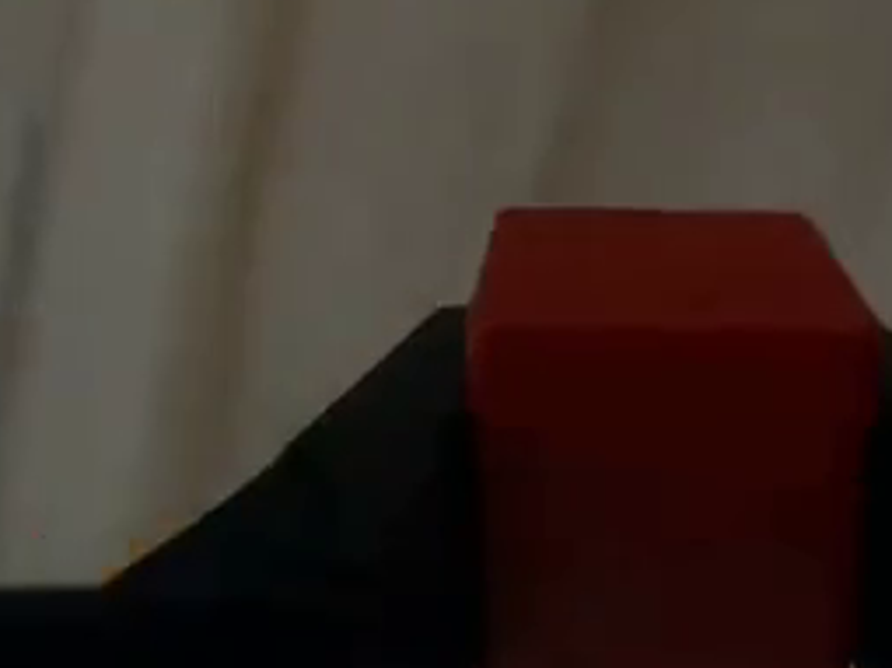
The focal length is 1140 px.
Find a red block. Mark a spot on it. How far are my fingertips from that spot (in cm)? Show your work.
Where the fingertips would meet: at (662, 369), depth ≈ 11.0 cm
Red block: at (676, 431), depth ≈ 8.1 cm
Ahead = object depth − fingertip depth = 8.1 − 11.0 = -2.9 cm
Right of the fingertips ≈ -0.2 cm
Down from the fingertips ≈ -0.1 cm
Total distance = √(ahead² + right² + down²) = √((-2.9)² + (-0.2)² + (-0.1)²) = 2.9 cm
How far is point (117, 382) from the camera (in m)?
0.326
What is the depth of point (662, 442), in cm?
8.1
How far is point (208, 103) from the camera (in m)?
0.300
